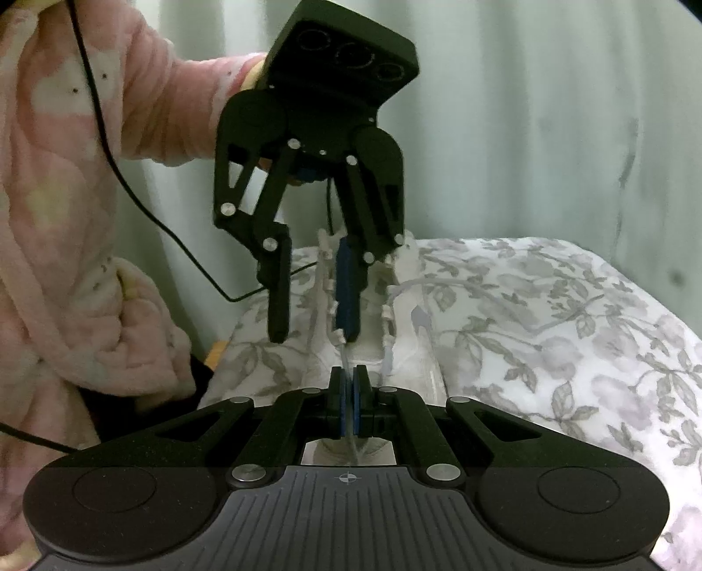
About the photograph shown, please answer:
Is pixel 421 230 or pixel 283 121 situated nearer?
pixel 283 121

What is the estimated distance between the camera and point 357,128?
7.92 inches

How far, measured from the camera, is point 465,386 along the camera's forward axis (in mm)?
237

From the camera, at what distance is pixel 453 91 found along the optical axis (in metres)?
0.449

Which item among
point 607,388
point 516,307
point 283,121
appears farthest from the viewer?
point 516,307

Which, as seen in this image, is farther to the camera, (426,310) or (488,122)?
(488,122)

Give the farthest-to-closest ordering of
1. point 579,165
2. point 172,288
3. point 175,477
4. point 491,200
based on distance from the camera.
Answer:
point 172,288 → point 491,200 → point 579,165 → point 175,477

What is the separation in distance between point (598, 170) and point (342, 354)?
50.3 centimetres

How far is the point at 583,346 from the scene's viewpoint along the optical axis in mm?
259

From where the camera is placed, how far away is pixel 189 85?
0.243m

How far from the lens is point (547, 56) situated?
361mm

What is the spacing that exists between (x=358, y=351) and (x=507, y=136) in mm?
514

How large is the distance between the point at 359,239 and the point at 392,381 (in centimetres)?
8.5

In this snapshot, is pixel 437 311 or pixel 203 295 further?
pixel 203 295

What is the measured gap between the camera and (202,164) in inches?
22.10

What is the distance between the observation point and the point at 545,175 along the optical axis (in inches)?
19.50

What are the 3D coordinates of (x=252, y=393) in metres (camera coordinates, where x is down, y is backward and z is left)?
(0.073, -0.247, 0.075)

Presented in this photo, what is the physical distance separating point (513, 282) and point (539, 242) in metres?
0.199

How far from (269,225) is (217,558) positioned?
0.491ft

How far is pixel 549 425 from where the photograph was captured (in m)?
0.189

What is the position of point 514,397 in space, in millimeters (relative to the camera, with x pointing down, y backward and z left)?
(73, -219, -128)

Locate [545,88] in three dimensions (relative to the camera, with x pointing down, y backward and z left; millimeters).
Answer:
(-371, -407, -348)

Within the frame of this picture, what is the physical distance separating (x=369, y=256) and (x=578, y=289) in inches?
13.24
